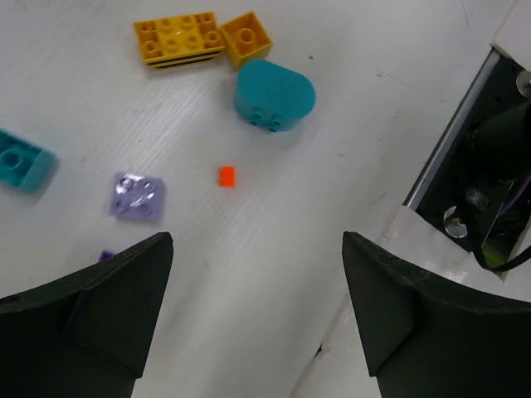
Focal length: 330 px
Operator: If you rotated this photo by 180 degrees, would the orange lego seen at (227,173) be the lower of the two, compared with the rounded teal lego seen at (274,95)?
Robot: No.
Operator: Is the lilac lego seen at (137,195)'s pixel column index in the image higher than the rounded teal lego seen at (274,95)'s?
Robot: No.
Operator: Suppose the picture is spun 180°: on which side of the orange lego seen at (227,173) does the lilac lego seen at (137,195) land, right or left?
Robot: Right.
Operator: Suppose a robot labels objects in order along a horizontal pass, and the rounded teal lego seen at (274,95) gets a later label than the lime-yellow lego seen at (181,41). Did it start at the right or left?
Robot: Left.
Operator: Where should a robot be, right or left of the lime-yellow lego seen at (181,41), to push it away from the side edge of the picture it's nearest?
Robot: Left.
